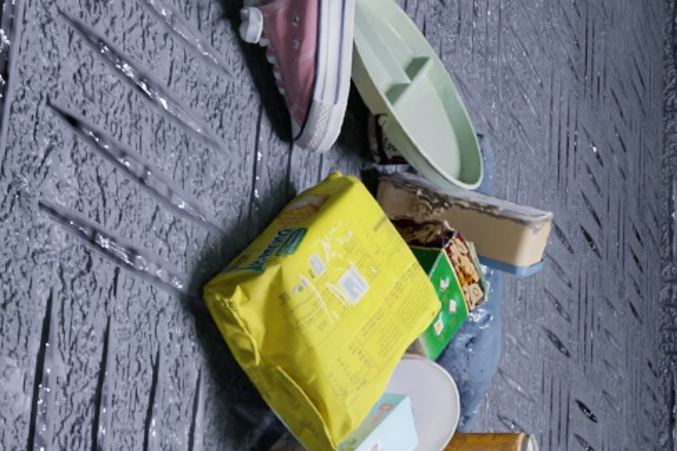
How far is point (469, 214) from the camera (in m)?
1.213
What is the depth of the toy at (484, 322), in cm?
137.8
